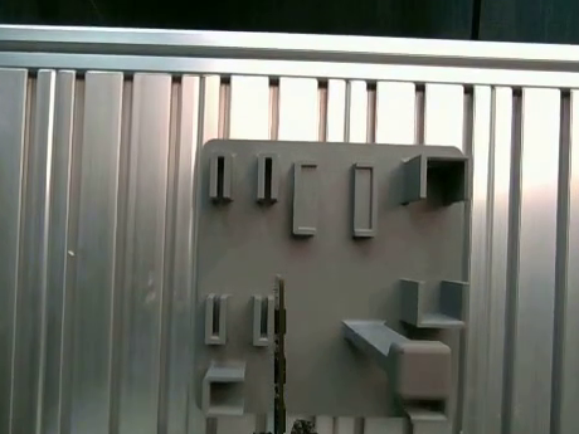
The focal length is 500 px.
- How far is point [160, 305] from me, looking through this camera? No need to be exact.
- The depth is 15 in.
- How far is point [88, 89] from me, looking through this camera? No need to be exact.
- The depth is 16 in.
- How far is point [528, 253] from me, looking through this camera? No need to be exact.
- The depth is 16 in.
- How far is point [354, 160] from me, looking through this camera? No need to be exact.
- The depth is 16 in.
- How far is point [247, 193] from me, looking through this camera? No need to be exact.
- The depth is 16 in.
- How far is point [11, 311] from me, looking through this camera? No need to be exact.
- The depth is 15 in.
